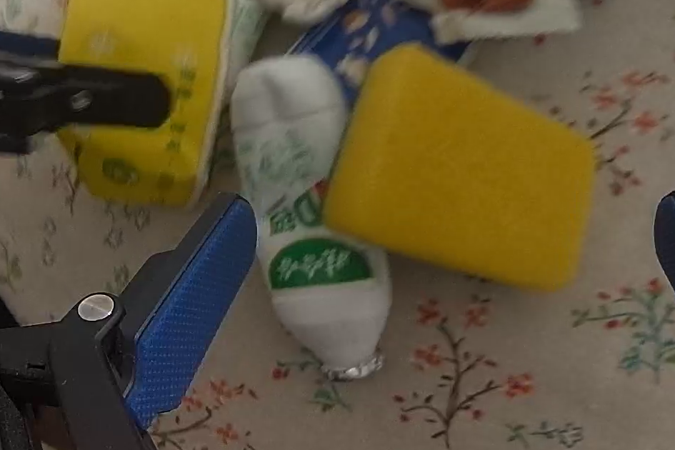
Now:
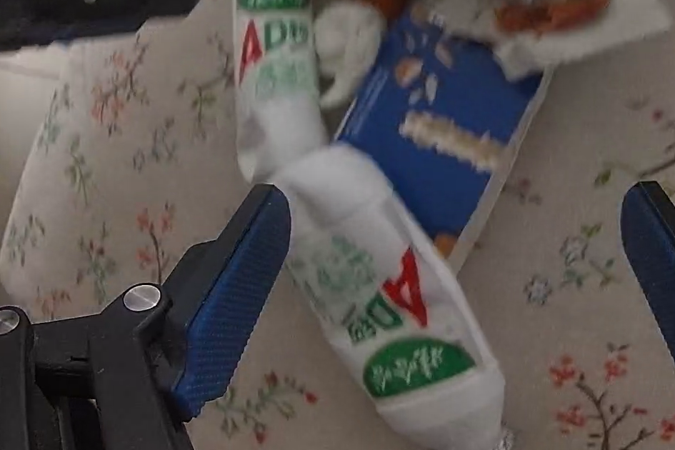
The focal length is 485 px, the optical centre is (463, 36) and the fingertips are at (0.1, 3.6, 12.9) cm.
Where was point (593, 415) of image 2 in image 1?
[448, 357]
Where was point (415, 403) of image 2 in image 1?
[310, 298]
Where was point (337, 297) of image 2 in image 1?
[271, 186]
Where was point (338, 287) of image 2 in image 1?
[275, 177]
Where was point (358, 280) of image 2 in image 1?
[295, 174]
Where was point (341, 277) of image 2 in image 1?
[281, 169]
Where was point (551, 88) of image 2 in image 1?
[471, 65]
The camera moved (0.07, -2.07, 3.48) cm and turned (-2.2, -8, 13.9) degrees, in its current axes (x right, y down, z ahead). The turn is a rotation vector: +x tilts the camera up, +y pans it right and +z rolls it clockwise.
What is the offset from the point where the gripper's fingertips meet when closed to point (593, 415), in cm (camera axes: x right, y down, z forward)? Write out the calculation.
Match in image 1: (448, 357)
Lens distortion: too large to triangulate
Depth by eye ≈ 13.7 cm
Right of the camera ≈ 4.9 cm
Down from the camera ≈ 14.3 cm
From the fingertips = (right, down, depth) − fingertips = (4.9, 14.3, 13.7) − (0.1, 3.6, 12.9) = (4.8, 10.7, 0.8) cm
Would closing now pinch that exact spot? no
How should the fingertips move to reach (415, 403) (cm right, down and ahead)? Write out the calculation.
Match in image 1: (310, 298)
Lens distortion: too large to triangulate
Depth by eye ≈ 12.1 cm
Right of the camera ≈ -1.5 cm
Down from the camera ≈ 11.7 cm
From the fingertips = (right, down, depth) − fingertips = (-1.5, 11.7, 12.1) − (0.1, 3.6, 12.9) = (-1.6, 8.1, -0.8) cm
Would closing now pinch that exact spot? no
